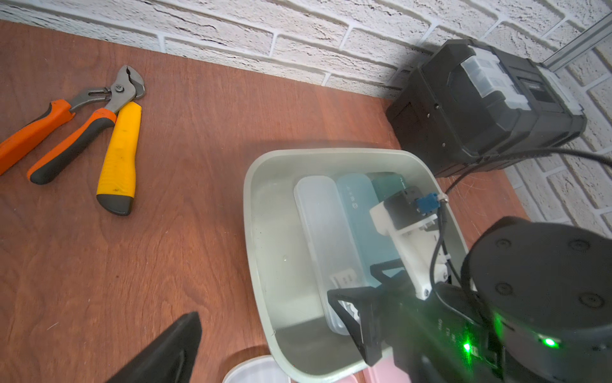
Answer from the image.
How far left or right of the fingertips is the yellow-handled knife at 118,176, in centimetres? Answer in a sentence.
Measured sideways from the fingers, the position of the yellow-handled knife at 118,176 is 22 cm to the left.
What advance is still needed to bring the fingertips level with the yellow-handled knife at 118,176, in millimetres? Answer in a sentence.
The remaining forward travel before the fingers are even with the yellow-handled knife at 118,176 is 175 mm.
